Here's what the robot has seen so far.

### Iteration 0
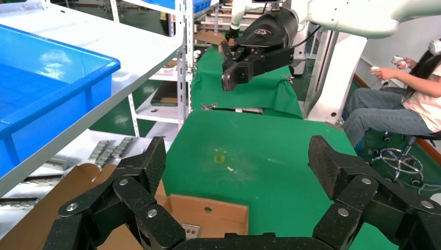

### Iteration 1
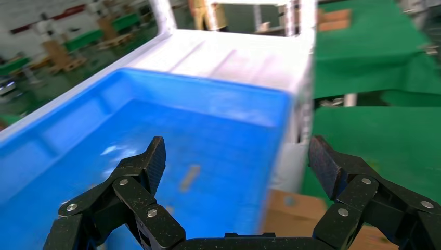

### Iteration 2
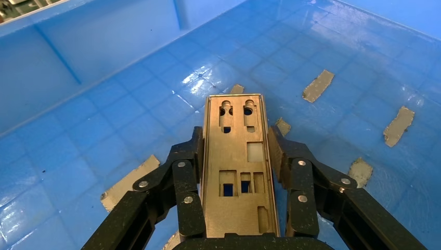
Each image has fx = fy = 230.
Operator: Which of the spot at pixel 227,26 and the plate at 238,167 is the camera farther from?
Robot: spot at pixel 227,26
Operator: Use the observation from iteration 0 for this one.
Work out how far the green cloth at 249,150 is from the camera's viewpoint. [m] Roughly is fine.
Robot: 0.77
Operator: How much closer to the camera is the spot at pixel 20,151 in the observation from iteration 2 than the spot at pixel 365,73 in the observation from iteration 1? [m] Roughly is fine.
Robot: 1.10
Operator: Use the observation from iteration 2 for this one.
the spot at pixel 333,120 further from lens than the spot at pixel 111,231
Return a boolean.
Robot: true
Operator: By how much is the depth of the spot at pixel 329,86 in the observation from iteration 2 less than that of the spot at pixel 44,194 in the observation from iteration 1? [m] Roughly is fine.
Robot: 0.10
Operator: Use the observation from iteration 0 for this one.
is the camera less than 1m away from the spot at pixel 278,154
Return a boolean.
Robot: true
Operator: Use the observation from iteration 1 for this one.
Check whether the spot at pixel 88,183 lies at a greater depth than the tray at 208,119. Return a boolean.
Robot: false
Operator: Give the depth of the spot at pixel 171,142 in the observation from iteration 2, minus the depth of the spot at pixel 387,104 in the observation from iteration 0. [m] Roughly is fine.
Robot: -1.83
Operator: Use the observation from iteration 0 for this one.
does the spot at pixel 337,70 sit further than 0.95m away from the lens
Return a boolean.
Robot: true
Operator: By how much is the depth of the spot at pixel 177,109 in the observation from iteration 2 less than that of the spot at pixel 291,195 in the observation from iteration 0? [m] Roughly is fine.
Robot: 0.41
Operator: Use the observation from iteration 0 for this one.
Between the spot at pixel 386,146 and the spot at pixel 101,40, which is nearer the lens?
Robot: spot at pixel 101,40
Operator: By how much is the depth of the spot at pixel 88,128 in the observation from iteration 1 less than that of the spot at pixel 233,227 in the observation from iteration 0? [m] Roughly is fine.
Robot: 0.10
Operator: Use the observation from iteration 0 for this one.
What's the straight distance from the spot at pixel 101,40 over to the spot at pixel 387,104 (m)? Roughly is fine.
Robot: 2.31
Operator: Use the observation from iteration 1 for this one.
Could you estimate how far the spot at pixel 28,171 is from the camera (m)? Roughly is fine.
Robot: 0.35
